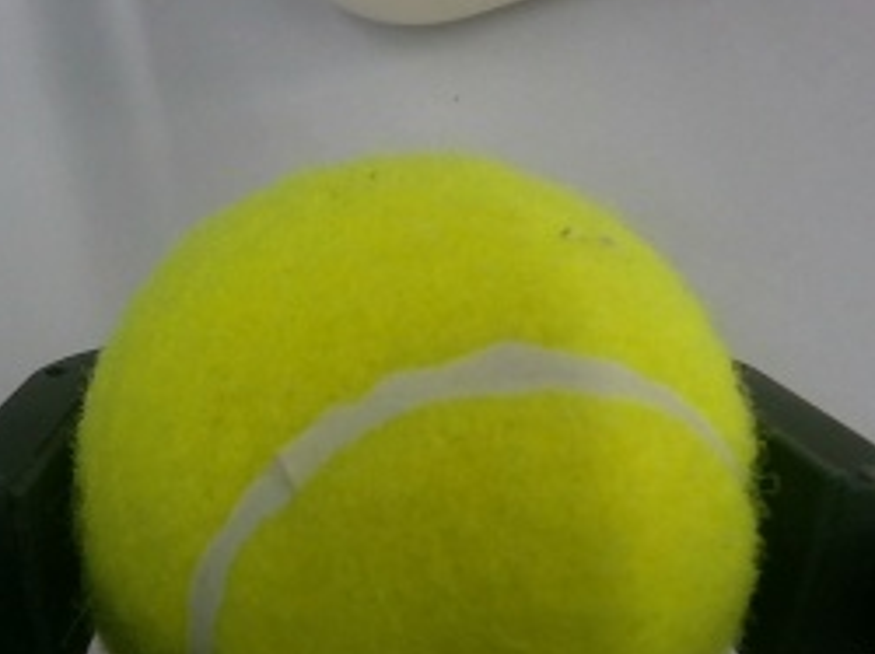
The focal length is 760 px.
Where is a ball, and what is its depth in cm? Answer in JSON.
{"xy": [418, 445], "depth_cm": 5.7}
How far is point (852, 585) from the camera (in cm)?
7.6
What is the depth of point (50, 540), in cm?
7.7
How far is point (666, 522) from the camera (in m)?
0.061
